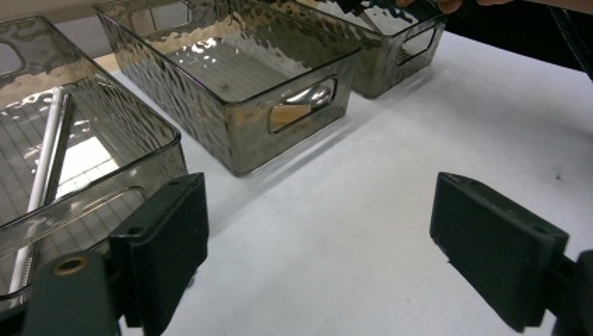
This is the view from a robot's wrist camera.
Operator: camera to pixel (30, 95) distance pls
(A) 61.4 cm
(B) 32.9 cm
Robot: (B) 32.9 cm
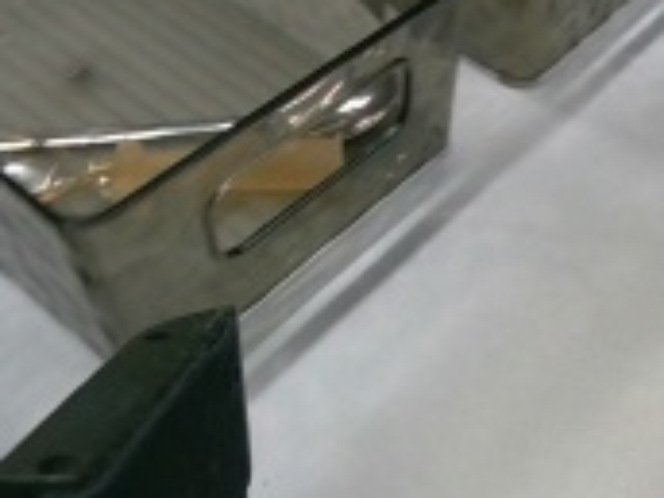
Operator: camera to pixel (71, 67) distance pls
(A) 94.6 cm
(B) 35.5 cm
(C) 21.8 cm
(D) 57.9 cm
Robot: (B) 35.5 cm
